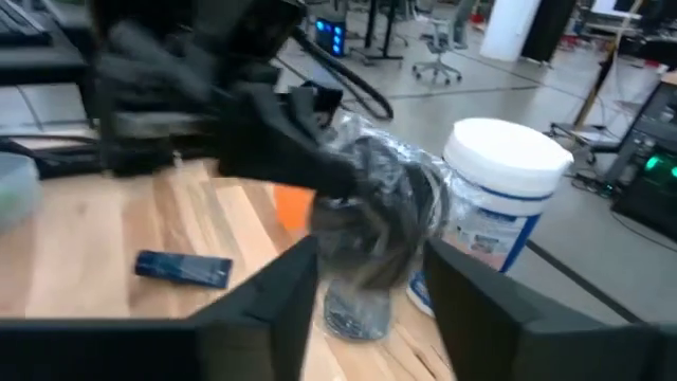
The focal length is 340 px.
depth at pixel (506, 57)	20 ft.
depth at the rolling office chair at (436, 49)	15 ft.
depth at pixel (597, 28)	10 ft.
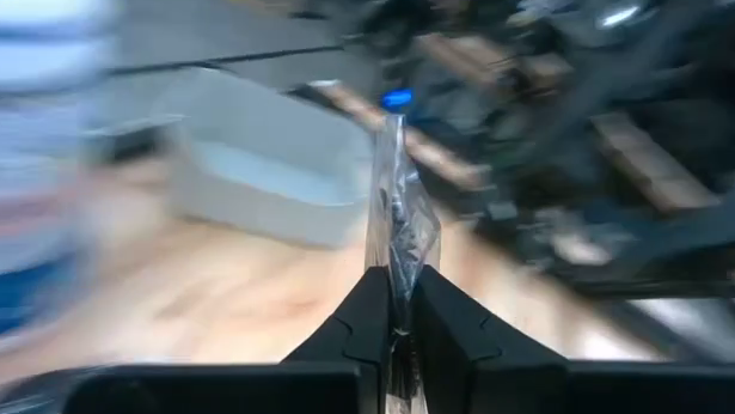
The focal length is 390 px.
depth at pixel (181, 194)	1 ft.
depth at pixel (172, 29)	9 ft.
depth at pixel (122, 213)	1 ft.
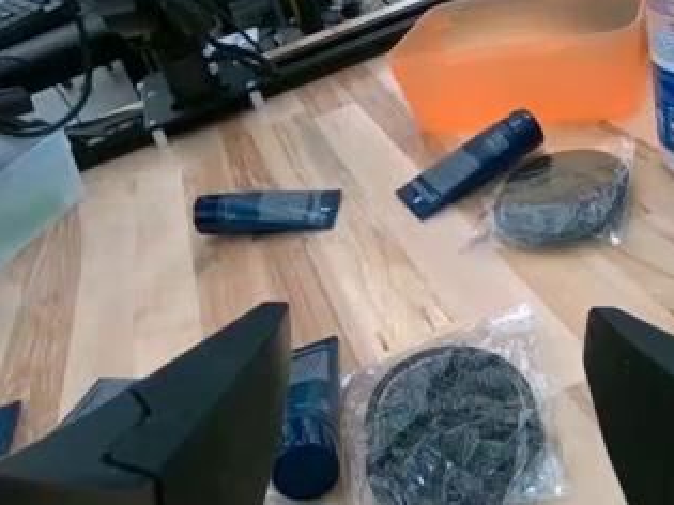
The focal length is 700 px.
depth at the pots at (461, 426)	1 ft.
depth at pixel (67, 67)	4 ft.
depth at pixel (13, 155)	2 ft.
